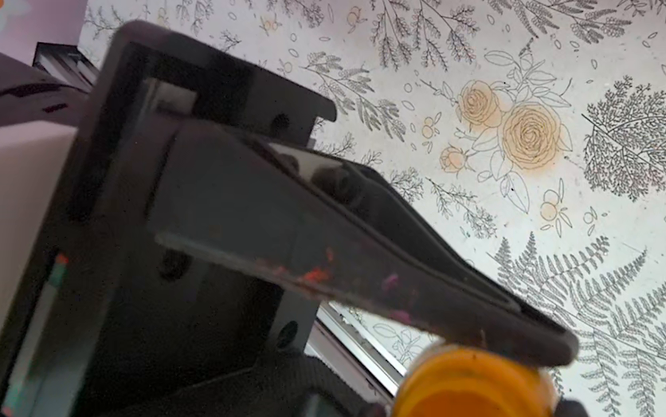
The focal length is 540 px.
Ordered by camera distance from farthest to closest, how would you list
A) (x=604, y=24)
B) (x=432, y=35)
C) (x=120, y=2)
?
(x=120, y=2), (x=432, y=35), (x=604, y=24)

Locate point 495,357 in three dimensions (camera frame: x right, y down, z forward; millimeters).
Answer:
(28, 23, 89)

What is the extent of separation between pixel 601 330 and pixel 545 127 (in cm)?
11.4

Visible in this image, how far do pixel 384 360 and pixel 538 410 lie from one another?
33.9cm

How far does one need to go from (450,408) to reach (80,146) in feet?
0.258

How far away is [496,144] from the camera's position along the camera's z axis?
32.2cm

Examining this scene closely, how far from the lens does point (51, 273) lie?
0.377 feet

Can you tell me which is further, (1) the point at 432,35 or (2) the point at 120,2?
(2) the point at 120,2

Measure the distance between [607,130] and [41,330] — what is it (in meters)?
0.264

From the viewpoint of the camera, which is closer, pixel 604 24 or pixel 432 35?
pixel 604 24

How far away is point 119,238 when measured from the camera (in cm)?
10.8

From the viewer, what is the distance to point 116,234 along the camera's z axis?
0.109m

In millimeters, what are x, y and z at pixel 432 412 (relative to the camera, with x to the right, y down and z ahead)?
(17, 30, 88)

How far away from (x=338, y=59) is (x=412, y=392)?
34.0 cm

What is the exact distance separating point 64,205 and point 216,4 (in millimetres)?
417

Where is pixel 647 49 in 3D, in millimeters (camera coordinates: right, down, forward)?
(169, -79, 252)

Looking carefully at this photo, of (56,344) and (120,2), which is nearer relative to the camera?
(56,344)

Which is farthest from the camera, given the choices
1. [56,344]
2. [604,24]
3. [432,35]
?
[432,35]

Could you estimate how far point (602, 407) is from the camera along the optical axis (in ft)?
0.975

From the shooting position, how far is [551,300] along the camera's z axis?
1.020ft

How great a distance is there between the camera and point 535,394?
0.087 meters

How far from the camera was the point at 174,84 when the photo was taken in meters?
0.114

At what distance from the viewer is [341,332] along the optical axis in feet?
1.456
